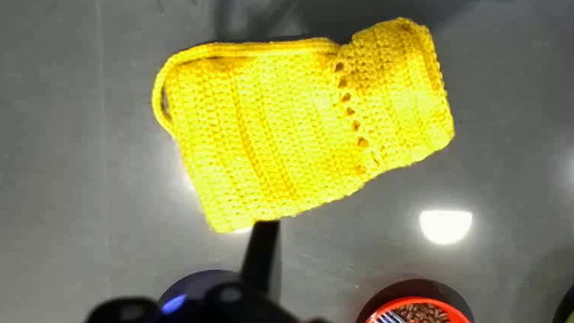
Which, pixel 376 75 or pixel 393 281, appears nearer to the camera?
pixel 376 75

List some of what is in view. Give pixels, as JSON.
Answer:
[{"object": "blue bowl", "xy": [175, 304]}]

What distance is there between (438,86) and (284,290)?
0.270 m

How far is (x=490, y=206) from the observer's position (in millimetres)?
593

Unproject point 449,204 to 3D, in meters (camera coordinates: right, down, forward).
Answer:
(0.177, 0.047, 0.592)

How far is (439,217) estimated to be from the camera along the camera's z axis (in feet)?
1.948

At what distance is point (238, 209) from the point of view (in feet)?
1.833

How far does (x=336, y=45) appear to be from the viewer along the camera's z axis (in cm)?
54.4

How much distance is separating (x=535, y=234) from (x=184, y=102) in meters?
0.404

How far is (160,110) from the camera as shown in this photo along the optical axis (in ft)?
1.847

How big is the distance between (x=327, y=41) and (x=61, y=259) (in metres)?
0.352

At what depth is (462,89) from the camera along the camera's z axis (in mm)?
571

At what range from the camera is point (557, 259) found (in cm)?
60.4

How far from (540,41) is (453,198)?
18.6 centimetres

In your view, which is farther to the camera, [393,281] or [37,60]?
[393,281]

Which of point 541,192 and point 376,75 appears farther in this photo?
point 541,192

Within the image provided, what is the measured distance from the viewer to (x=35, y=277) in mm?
594

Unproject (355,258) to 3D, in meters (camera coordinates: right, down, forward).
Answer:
(0.075, 0.106, 0.598)
